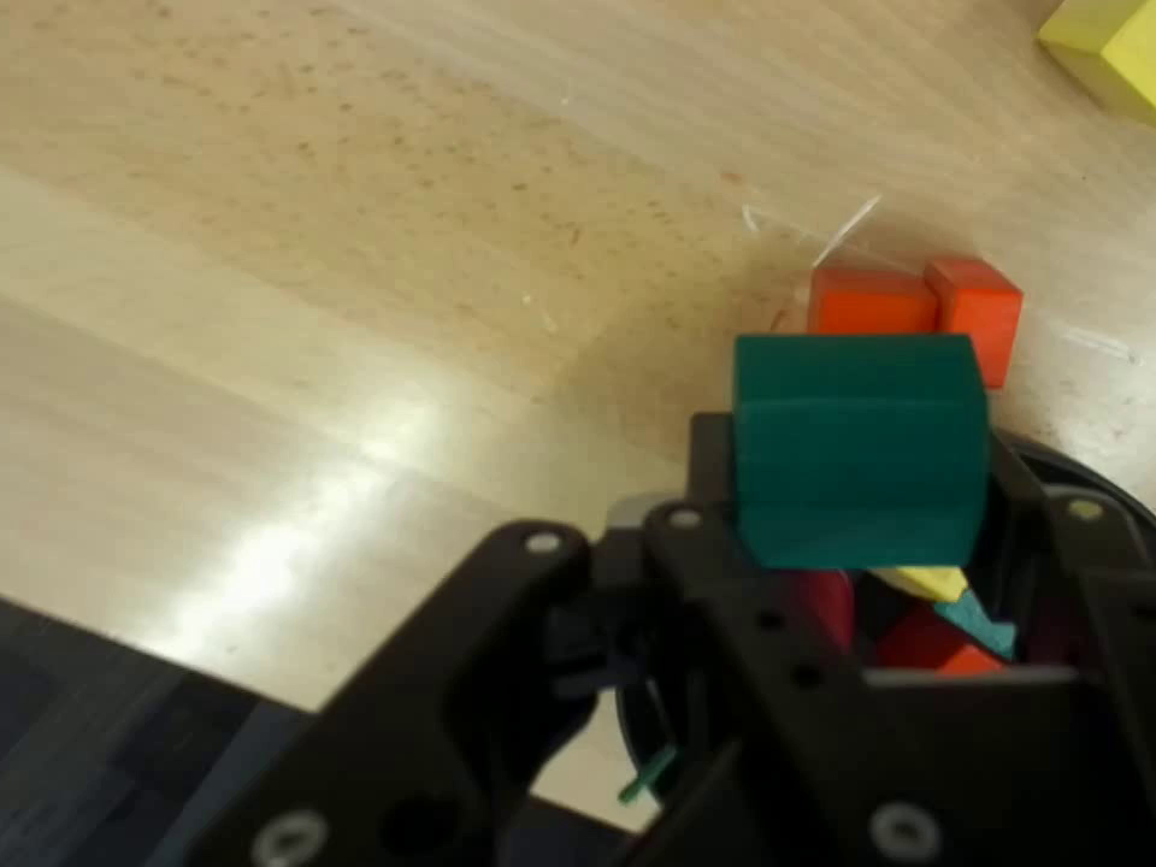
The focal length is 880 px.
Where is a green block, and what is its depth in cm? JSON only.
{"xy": [859, 452], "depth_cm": 14.7}
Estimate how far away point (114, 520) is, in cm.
32.0
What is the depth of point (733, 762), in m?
0.08
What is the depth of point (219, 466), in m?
0.31
